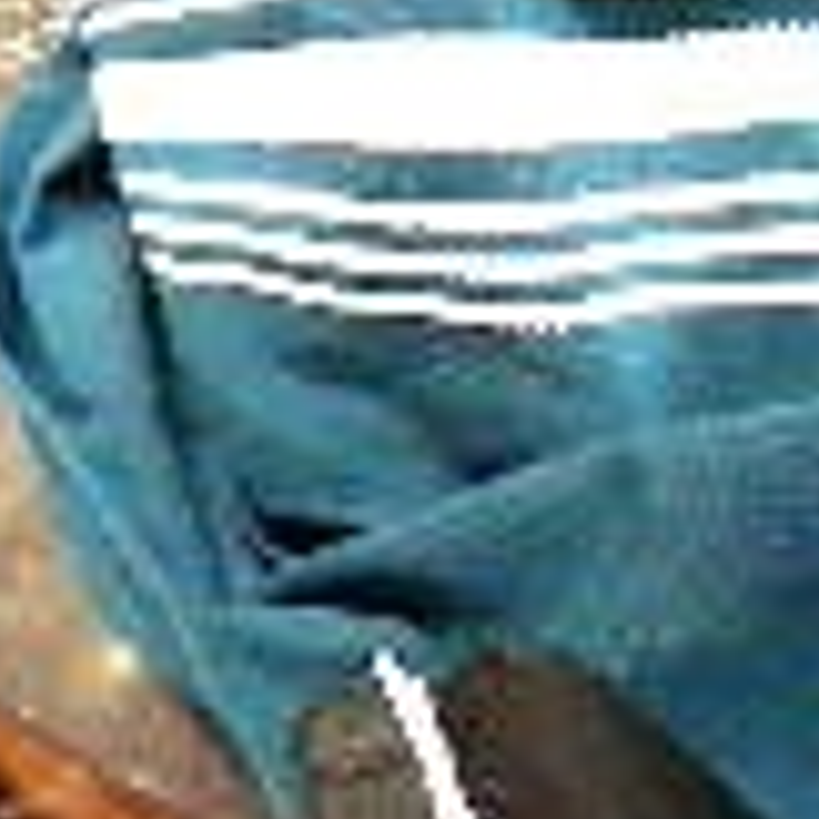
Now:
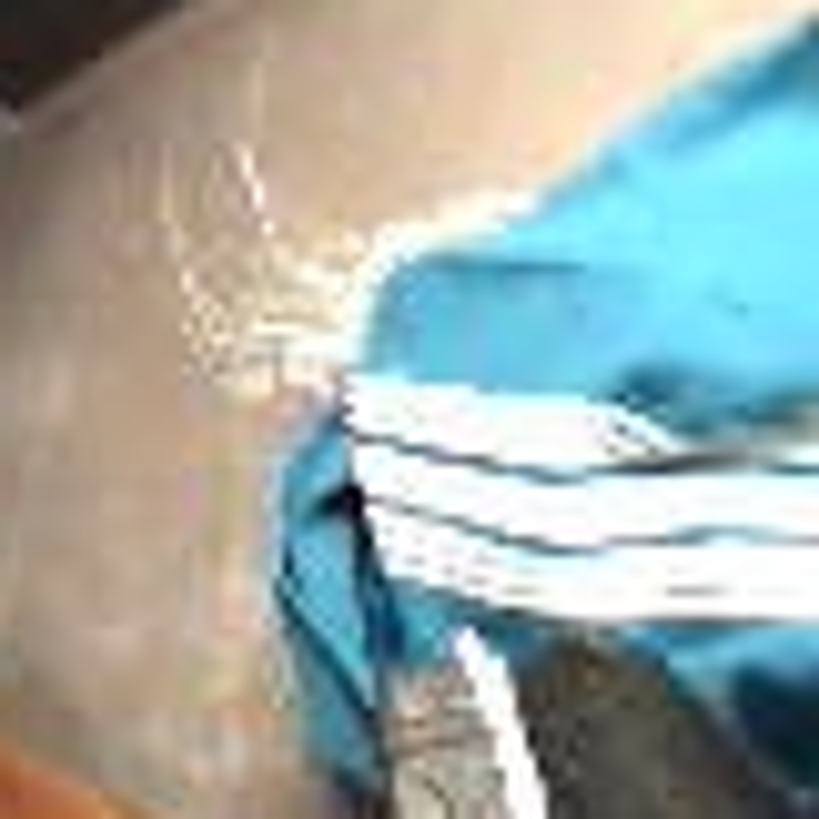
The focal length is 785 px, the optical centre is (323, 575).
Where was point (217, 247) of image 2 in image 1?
out of view
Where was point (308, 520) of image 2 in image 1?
[40, 216]
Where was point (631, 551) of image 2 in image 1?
[611, 183]
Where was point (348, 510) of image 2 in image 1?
[99, 190]
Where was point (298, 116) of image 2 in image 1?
out of view
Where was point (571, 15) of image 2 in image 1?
out of view
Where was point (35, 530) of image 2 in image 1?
out of view
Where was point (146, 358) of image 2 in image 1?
out of view
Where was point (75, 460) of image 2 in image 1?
out of view
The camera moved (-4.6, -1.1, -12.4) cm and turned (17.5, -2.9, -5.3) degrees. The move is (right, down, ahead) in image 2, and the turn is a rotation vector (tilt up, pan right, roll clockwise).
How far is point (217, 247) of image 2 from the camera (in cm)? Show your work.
Same point in image 1: out of view, so can't triangulate
Depth ~ 45.9 cm
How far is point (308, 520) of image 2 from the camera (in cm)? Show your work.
Same point in image 1: (40, 216)
Lens distortion: too large to triangulate
Depth ~ 31.7 cm
